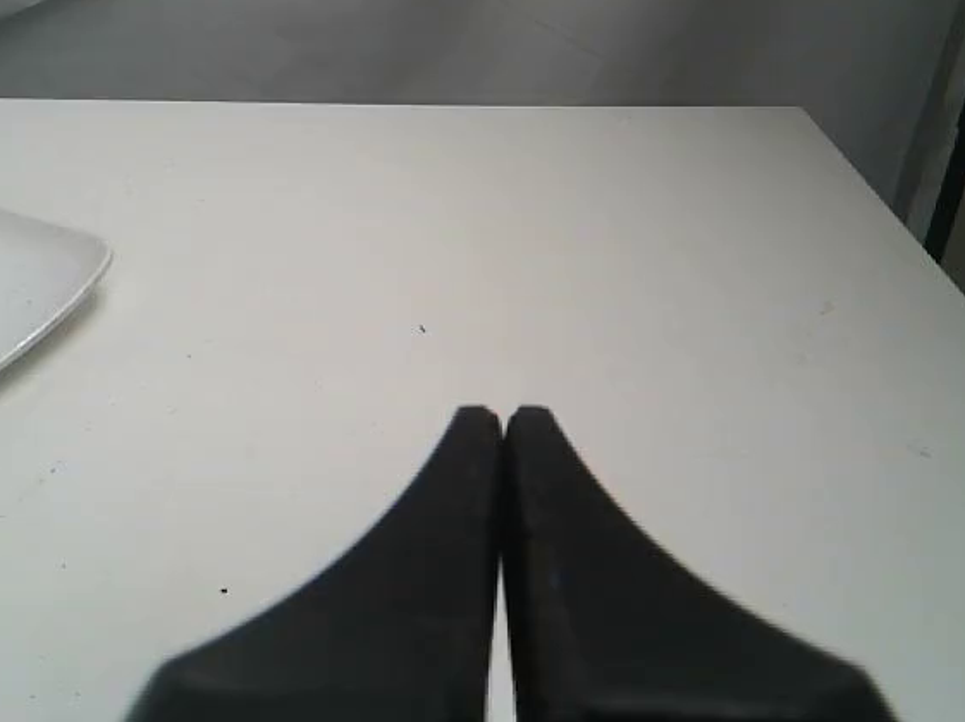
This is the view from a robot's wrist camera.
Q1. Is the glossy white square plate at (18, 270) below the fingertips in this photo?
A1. No.

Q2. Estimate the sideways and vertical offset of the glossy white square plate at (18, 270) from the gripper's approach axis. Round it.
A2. To line the gripper up with the glossy white square plate at (18, 270) in its own frame, it should move 0.24 m left and 0.08 m down.

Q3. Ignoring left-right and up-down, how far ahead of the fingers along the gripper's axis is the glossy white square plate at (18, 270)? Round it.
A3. Estimated 0.32 m.

